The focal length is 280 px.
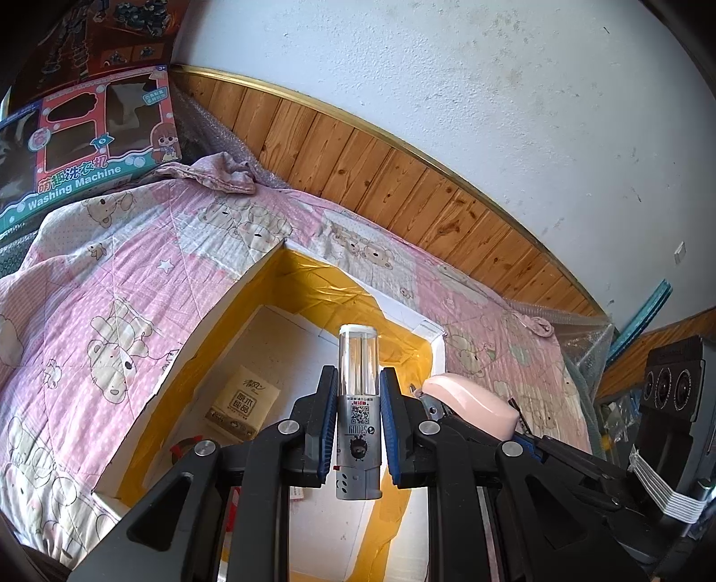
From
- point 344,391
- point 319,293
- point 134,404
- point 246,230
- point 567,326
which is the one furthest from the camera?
point 567,326

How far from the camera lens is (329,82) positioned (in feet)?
1.457

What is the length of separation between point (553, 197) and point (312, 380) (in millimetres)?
716

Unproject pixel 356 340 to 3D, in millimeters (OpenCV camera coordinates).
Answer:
(-1, 17, 126)

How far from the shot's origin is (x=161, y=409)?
0.162 metres

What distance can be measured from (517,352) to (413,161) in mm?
557

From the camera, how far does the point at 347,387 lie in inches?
4.49

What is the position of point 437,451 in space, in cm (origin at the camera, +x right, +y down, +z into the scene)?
(2.3, 4.2, 6.8)

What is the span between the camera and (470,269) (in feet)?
2.391

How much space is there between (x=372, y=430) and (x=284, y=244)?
243 mm

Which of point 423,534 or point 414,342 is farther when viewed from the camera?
point 414,342

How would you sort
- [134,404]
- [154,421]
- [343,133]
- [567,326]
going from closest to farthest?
[154,421] < [134,404] < [343,133] < [567,326]

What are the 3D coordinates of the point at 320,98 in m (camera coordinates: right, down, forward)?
(-0.081, -0.445, 0.471)

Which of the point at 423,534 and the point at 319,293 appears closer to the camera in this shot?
the point at 423,534

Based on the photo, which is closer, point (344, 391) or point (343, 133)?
point (344, 391)

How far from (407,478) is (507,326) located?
0.770 m

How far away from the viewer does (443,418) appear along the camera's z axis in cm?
12.9

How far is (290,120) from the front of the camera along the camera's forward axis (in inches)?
19.80

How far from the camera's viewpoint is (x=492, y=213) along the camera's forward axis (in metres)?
0.607

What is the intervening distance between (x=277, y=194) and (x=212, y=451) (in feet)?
2.049

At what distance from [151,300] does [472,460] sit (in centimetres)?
37.7

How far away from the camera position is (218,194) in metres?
0.482

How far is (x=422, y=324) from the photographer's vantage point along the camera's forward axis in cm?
32.6
